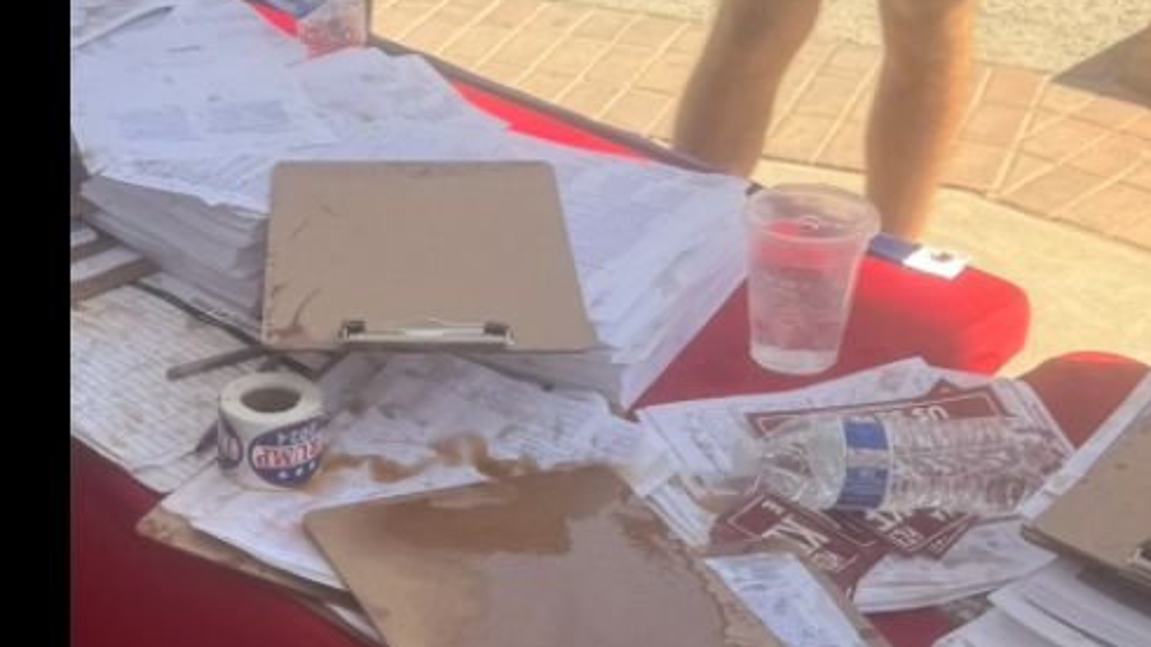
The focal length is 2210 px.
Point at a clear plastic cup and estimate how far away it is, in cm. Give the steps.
Location: (802, 270)
Endpoints: (788, 373), (816, 186)
Apparent size = sqrt((816 - 788)^2 + (373 - 186)^2) = 189 px
Real size ≈ 14.8 cm
Distance from the camera = focal length * real size / apparent size = 2210 * 14.8 / 189 = 173.1 cm
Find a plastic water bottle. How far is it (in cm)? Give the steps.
Location: (908, 462)
Endpoints: (753, 465), (1067, 458)
Apparent size = sqrt((1067 - 753)^2 + (465 - 458)^2) = 314 px
Real size ≈ 22.2 cm
Distance from the camera = focal length * real size / apparent size = 2210 * 22.2 / 314 = 156.2 cm
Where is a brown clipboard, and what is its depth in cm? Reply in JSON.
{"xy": [570, 634], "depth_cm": 136.3}
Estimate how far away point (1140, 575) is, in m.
1.293
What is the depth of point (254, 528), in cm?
147.6
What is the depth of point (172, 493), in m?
1.515
